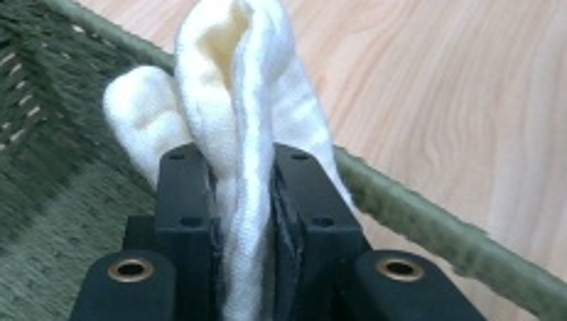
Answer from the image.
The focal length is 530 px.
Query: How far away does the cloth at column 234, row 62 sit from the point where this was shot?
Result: 111 millimeters.
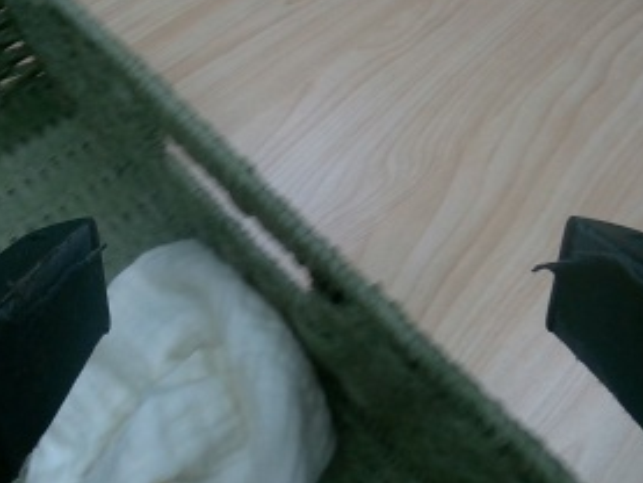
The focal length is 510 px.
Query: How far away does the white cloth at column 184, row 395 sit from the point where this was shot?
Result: 175 millimeters.
